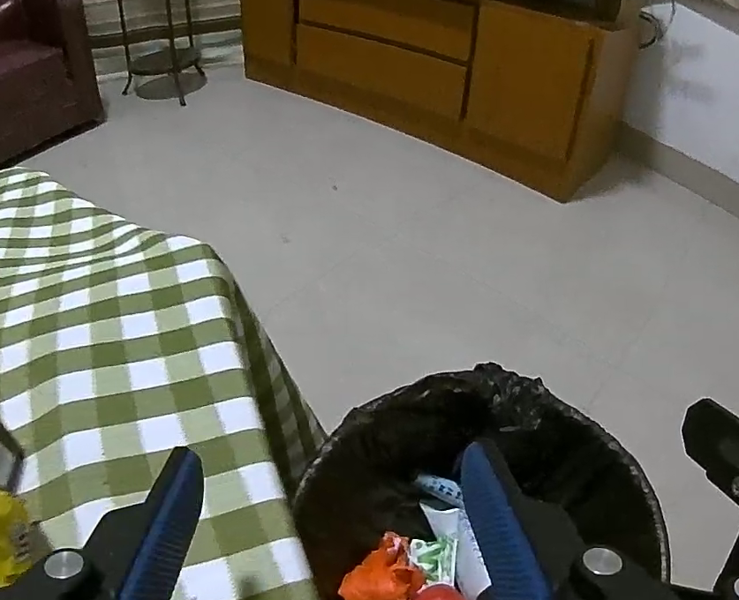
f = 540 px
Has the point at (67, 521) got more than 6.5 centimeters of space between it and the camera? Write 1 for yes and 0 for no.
1
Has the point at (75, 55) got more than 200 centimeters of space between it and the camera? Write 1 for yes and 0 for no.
0
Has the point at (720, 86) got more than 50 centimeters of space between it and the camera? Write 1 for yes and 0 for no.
1
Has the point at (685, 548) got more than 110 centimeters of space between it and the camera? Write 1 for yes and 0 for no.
0
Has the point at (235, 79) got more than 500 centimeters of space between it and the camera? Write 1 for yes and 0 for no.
0
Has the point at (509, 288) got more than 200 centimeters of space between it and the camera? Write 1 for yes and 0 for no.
0
